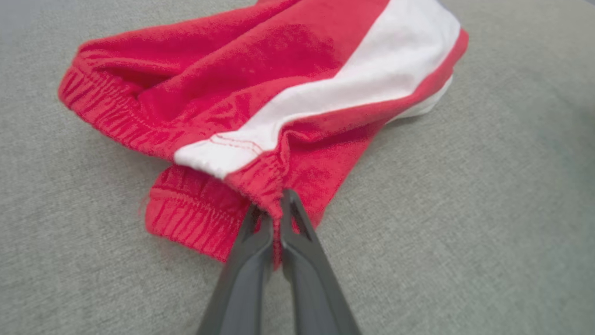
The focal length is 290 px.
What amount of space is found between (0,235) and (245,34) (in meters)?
0.137

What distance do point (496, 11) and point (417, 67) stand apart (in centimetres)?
28.2

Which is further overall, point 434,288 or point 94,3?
point 94,3

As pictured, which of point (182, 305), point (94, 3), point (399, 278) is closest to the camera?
point (182, 305)

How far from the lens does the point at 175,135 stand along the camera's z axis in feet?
0.368

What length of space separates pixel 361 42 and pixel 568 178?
0.170 meters

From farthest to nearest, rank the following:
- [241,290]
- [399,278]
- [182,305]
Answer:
[399,278], [182,305], [241,290]

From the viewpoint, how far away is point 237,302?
2.43 inches

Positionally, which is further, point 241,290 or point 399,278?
point 399,278

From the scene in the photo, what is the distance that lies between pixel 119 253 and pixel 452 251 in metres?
0.156

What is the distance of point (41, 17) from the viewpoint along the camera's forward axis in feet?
0.711

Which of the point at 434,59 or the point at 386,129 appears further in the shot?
the point at 386,129

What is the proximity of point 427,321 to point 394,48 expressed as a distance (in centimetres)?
12.4

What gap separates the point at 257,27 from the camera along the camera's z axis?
0.126 metres

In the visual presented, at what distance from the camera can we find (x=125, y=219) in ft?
0.407

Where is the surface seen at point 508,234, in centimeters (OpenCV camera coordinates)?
(11.5, 3.6, 15.7)

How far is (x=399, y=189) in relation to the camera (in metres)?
0.158

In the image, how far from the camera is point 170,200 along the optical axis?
0.360 feet

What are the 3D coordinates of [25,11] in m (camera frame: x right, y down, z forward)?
(-0.227, -0.131, 0.221)

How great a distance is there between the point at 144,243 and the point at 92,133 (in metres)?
0.072

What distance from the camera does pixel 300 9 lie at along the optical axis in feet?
0.419

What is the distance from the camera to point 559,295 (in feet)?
0.468

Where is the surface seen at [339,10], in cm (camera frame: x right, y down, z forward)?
(1.9, -7.1, 13.2)
